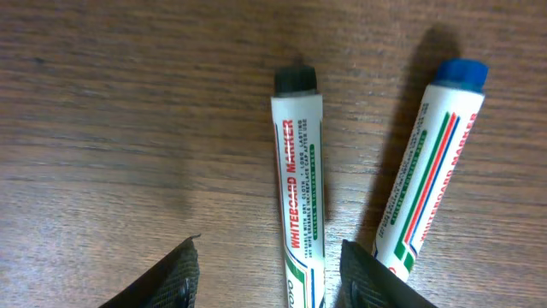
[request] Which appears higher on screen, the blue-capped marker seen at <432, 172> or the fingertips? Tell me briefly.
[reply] In the image, the blue-capped marker seen at <432, 172> appears higher than the fingertips.
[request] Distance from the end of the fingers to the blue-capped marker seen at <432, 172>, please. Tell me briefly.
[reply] Looks like 5.9 cm.
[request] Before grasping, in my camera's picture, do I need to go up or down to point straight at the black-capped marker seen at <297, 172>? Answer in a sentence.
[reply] Go up to aim at the black-capped marker seen at <297, 172>.
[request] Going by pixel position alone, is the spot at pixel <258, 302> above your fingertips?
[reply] No.
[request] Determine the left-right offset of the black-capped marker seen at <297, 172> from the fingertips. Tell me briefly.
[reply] Something like 0.8 cm right.
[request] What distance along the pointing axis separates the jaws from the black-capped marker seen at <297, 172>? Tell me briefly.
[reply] About 0.6 cm, forward only.
